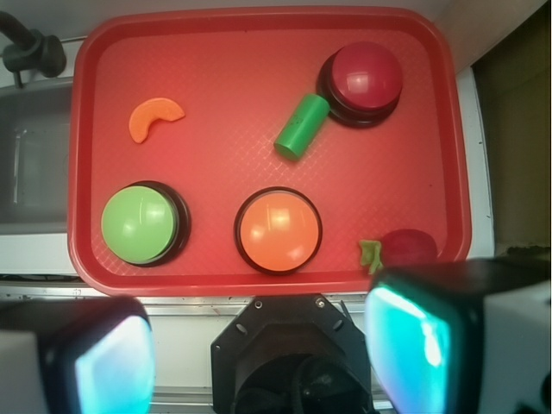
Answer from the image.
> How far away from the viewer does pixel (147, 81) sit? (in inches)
Depth: 12.1 inches.
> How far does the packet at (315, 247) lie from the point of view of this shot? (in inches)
I can't tell, because I don't see any packet.
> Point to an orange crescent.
(155, 117)
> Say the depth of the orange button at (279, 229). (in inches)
Close to 10.2 inches.
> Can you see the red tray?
Yes
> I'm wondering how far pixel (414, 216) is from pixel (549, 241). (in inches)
My estimate is 5.4 inches.
